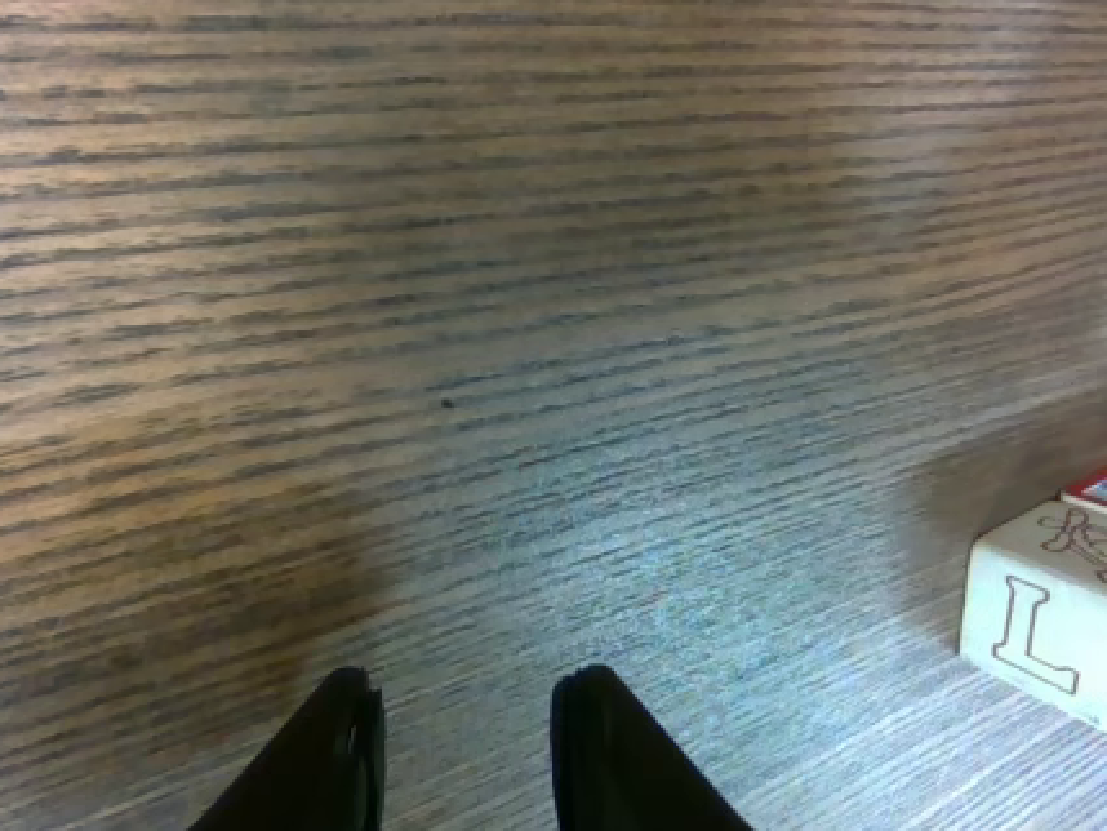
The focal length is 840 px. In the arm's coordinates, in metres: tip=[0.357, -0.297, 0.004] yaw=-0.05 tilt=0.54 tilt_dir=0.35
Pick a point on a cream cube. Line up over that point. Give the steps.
Cream cube: at (1087, 589)
Where the gripper would land: (413, 648)
Error right in the image ≈ 0.126 m
Error up in the image ≈ -0.012 m, after correcting for the viewing angle (in raw pixels, the point is above the landing spot)
Image right, in the arm's axes = (cos(yaw), sin(yaw)) = (cos(-0.05), sin(-0.05)) = (0.999, -0.050)
Image up, in the arm's axes = (-sin(yaw), cos(yaw)) = (0.050, 0.999)
Move = error right × image right + error up × image up = 0.126 × (0.999, -0.050) + (-0.012) × (0.050, 0.999) = (0.125, -0.018) m
Target = tip + move = (0.357, -0.297) + (0.125, -0.018) = (0.482, -0.315) m
Distance to move = √(0.125² + (-0.018)²) = 0.126 m
Lined up before the move (within 0.02 m)? 0.126 ≥ 0.02, so no
